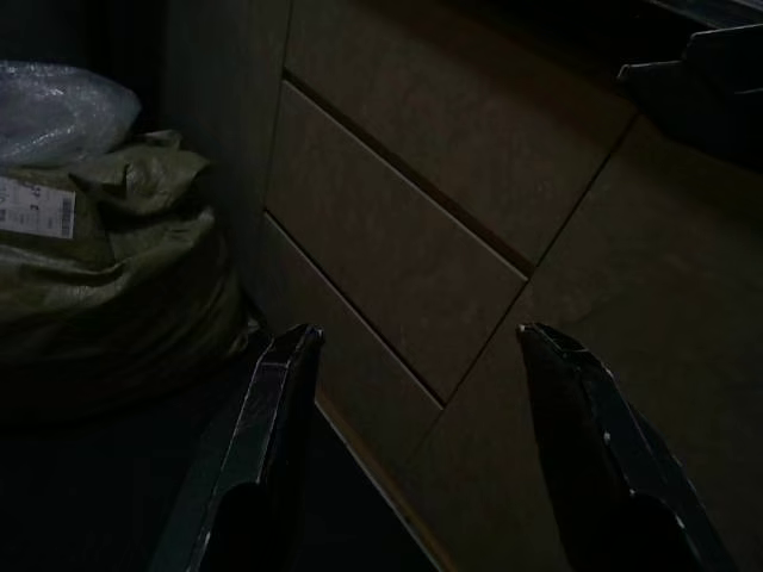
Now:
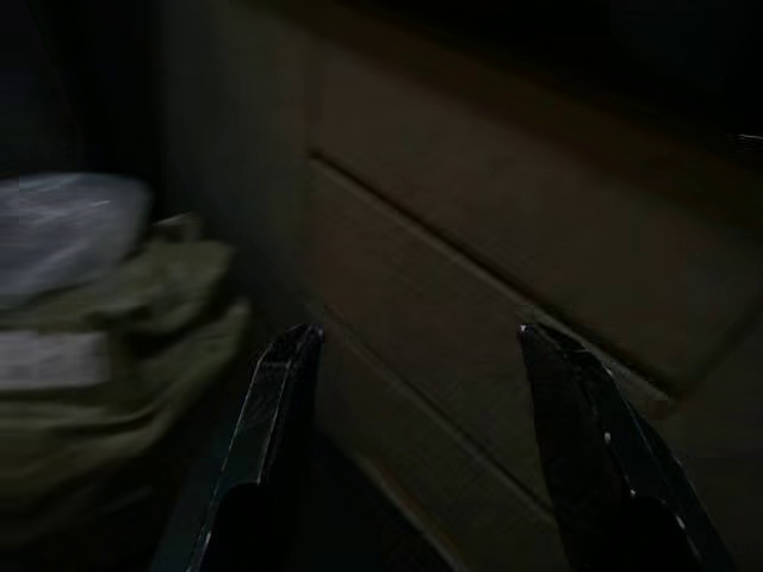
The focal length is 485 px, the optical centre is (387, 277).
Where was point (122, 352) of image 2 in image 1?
[93, 216]
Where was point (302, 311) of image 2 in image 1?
[262, 224]
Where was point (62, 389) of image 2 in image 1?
[36, 236]
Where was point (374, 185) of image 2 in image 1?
[329, 99]
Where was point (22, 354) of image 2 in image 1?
[5, 199]
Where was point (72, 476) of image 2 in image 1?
[34, 311]
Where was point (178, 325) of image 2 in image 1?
[147, 211]
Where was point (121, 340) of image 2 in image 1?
[93, 206]
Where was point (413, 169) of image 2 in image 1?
[359, 84]
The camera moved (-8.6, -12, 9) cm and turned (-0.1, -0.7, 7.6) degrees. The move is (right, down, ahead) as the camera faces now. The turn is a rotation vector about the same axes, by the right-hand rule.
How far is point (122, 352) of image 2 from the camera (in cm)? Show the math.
In image 1: (93, 216)
Lens distortion: small
Without the rotation = (93, 216) rotated by (0.1, 0.7, -7.6) degrees = (96, 254)
Parallax in y = 254 - 352 = -98 px
Pixels from centre = 254 - 277 = -23 px
Depth = (focal length × move down - pixels from centre × move ahead) / parallax = (485 × (-12) - (-23) × 9) / (-98) = (-5820 - (-207)) / (-98) = -5613 / (-98) = 57.3 cm
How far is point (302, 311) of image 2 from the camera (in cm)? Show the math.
In image 1: (262, 224)
Lens distortion: small
Without the rotation = (262, 224) rotated by (0.1, 0.7, -7.6) degrees = (262, 240)
Parallax in y = 240 - 311 = -71 px
Pixels from centre = 240 - 277 = -37 px
Depth = (focal length × move down - pixels from centre × move ahead) / parallax = (485 × (-12) - (-37) × 9) / (-71) = (-5820 - (-333)) / (-71) = -5487 / (-71) = 77.3 cm
